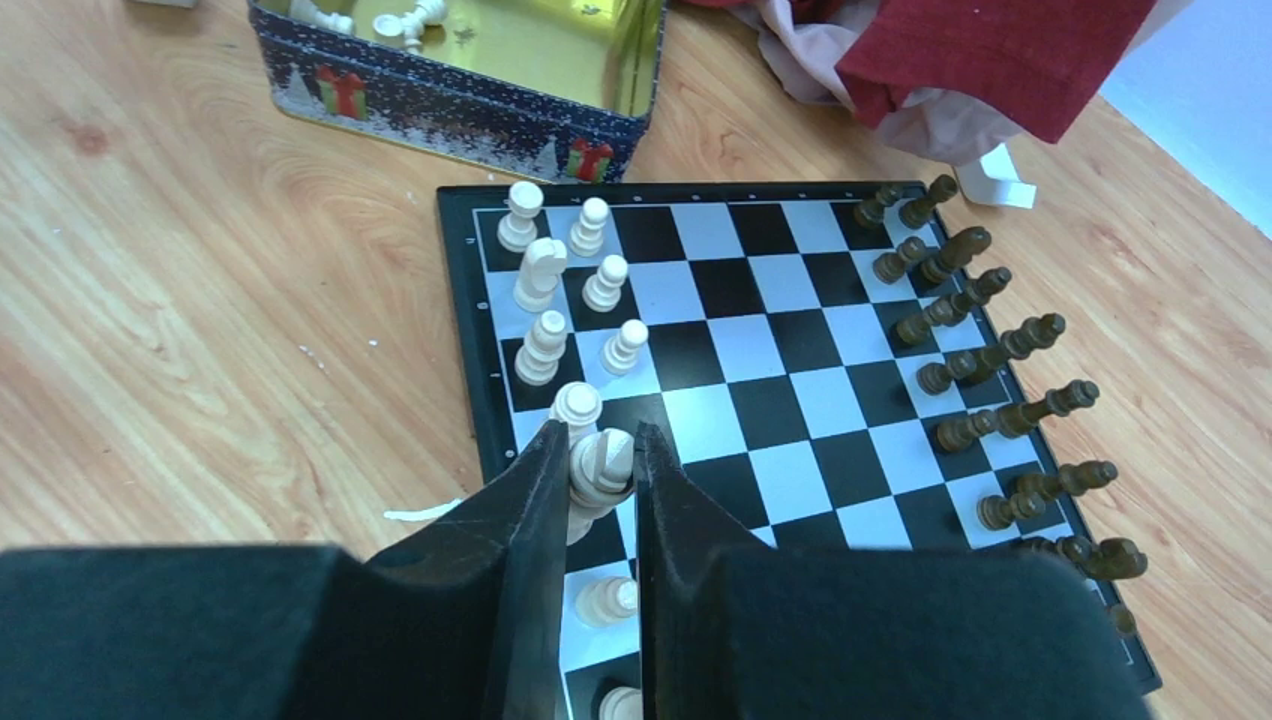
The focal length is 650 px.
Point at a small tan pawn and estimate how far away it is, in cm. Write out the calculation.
Location: (999, 510)
Endpoints: (978, 516), (1044, 503)
Size in pixels = √((1044 − 978)² + (516 − 503)²) = 67 px
Real size ≈ 2.8 cm
Distance from the camera = focal length × real size / size in pixels = 650 × 2.8 / 67 = 27.2 cm
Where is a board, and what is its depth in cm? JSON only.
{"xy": [770, 381], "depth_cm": 29.4}
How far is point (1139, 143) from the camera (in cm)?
51.4
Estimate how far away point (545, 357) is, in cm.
24.0
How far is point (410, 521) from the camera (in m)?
0.241
